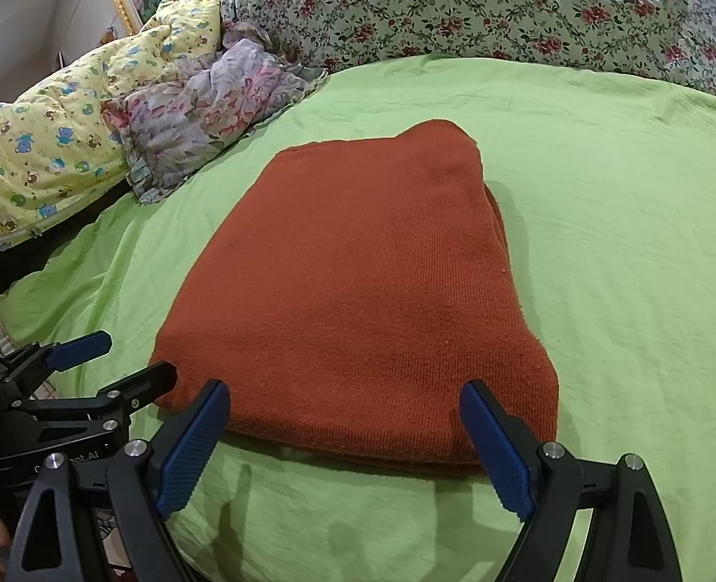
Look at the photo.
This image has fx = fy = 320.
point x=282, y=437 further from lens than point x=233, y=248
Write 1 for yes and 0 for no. 0
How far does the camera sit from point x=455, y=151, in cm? 22.3 centimeters
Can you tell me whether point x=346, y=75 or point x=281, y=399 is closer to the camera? point x=281, y=399
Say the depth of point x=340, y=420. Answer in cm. 13.3 centimeters
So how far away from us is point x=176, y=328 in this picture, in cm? 18.9 centimeters
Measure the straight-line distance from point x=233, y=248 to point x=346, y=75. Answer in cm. 48.5 centimeters
